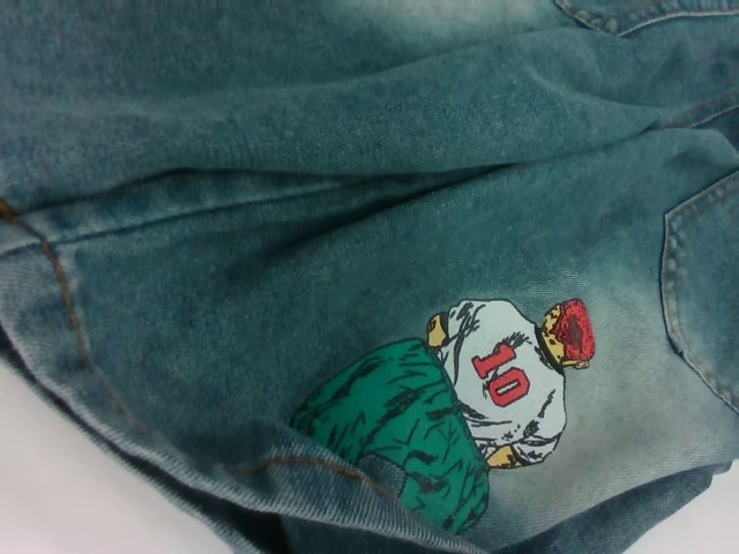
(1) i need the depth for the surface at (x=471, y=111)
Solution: 23.0 cm
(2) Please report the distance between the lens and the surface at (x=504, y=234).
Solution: 26.1 cm
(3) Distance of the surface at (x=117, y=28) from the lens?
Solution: 20.5 cm
